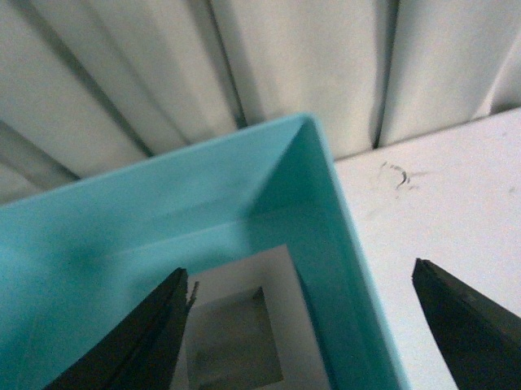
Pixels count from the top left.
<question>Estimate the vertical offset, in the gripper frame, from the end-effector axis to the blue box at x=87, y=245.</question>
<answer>0.132 metres down</answer>
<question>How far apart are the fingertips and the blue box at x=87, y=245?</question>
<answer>0.287 metres</answer>
